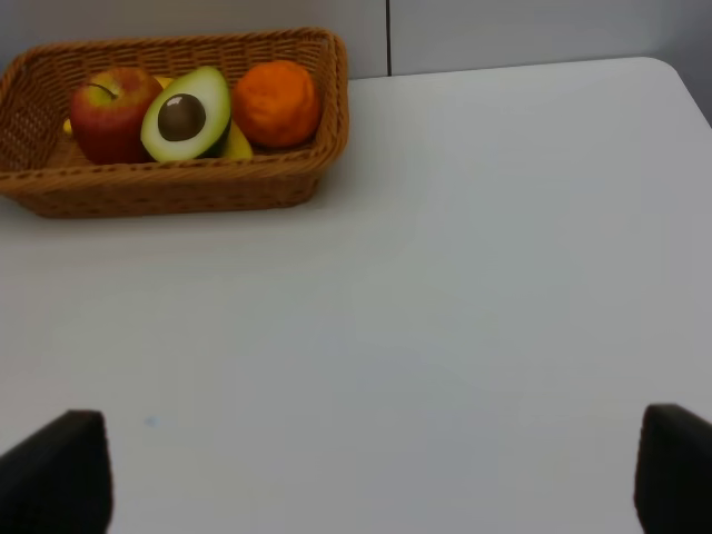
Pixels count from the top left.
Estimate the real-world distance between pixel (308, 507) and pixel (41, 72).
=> About 47.4 centimeters.
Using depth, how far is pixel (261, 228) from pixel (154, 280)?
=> About 9.2 centimeters.
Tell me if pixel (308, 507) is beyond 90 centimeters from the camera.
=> No.
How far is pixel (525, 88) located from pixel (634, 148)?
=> About 12.4 centimeters.
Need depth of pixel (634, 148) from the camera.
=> About 59.6 centimeters.
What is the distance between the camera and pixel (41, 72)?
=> About 62.7 centimeters.
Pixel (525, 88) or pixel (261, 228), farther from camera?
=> Pixel (525, 88).
